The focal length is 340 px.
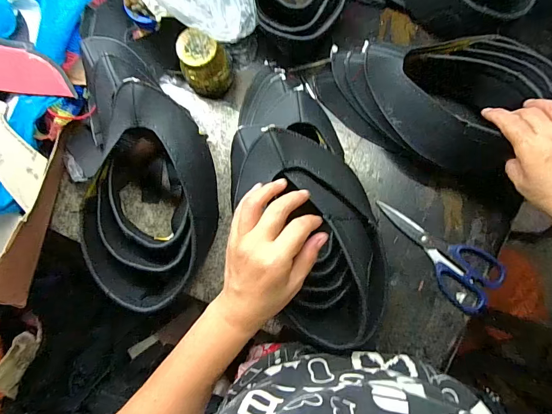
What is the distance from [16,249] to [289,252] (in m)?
0.35

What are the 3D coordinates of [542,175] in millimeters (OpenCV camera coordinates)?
(266, -31, 348)

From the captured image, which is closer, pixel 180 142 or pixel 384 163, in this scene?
pixel 180 142

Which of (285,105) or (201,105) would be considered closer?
(285,105)

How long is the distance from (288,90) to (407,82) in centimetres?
15.0

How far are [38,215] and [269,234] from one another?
32.8 cm

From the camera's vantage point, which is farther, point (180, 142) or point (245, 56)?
point (245, 56)

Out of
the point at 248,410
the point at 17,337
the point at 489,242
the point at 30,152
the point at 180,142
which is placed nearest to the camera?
the point at 248,410

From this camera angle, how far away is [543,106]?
372 mm

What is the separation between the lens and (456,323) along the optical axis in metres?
0.47

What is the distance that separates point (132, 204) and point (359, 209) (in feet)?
1.06

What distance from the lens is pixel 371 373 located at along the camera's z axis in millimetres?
372

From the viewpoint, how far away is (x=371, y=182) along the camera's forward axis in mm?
505

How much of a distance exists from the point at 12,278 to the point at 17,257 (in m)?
0.03

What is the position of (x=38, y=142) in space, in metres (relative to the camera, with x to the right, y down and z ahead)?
(-0.314, -0.085, 0.448)

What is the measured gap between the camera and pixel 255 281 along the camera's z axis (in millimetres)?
313

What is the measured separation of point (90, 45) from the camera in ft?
1.39

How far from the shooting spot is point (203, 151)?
0.42m

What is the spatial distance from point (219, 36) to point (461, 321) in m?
0.49

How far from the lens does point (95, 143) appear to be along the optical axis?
0.47m

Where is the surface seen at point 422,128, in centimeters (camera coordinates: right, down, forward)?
(18.3, -9.8, 43.2)

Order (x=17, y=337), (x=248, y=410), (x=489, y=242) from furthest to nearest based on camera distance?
1. (x=17, y=337)
2. (x=489, y=242)
3. (x=248, y=410)

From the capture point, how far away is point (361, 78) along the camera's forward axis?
1.505 feet
